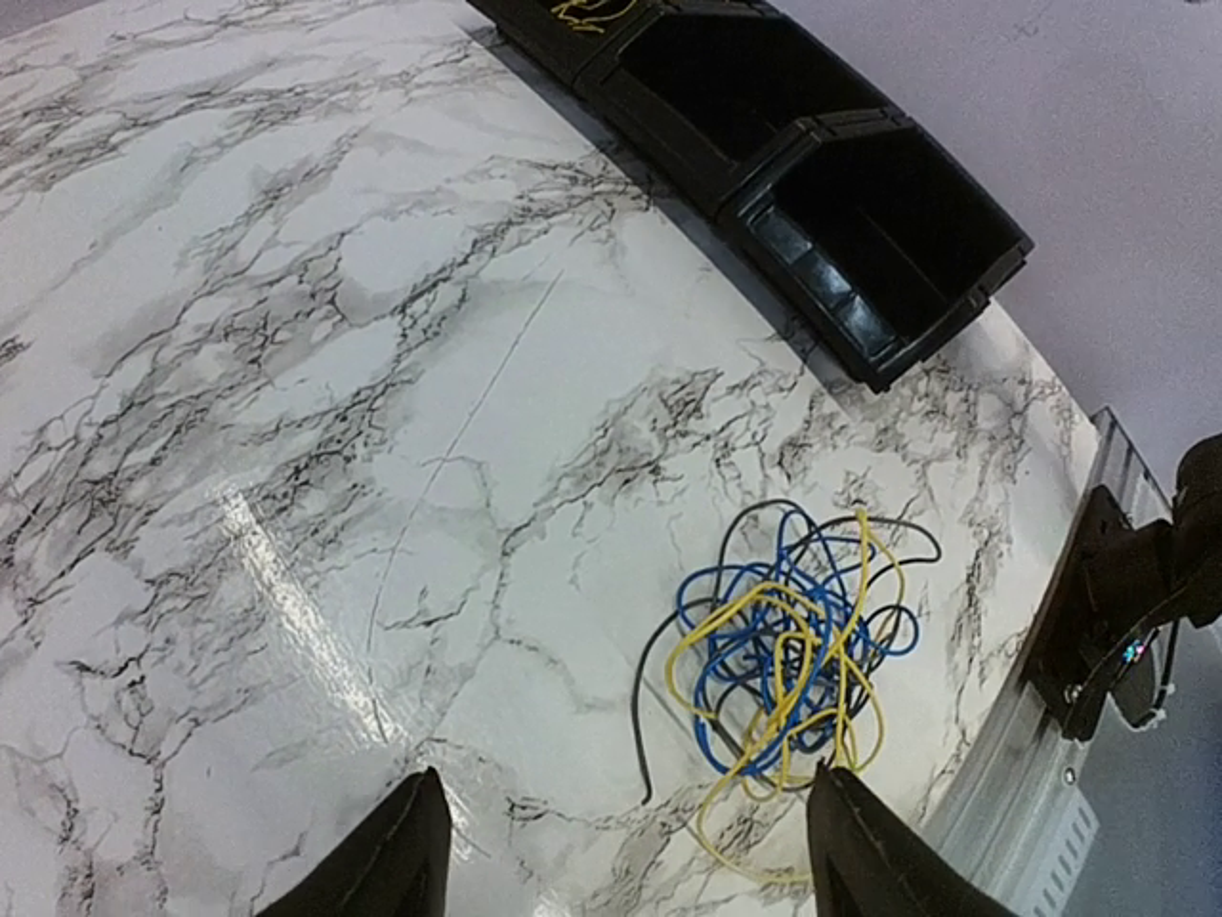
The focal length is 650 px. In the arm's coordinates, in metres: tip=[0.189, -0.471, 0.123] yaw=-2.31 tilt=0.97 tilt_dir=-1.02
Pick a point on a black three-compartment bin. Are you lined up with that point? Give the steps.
Black three-compartment bin: pixel (867, 205)
Going straight down, the gripper lands at: (502, 793)
Offset right in the picture ≈ 0.219 m
Offset up in the picture ≈ 0.354 m
Picture right, in the arm's axes = (cos(yaw), sin(yaw)) = (cos(-2.31), sin(-2.31)) = (-0.674, -0.739)
Picture up, in the arm's axes = (-sin(yaw), cos(yaw)) = (0.739, -0.674)
Move = offset right · picture right + offset up · picture up = 0.219 · (-0.674, -0.739) + 0.354 · (0.739, -0.674) = (0.114, -0.400) m
Goal = tip + move = (0.189, -0.471) + (0.114, -0.400) = (0.303, -0.871) m
Distance to move = √(0.114² + (-0.400)²) = 0.416 m
Lined up (within 0.02 m)? 0.416 ≥ 0.02, so no
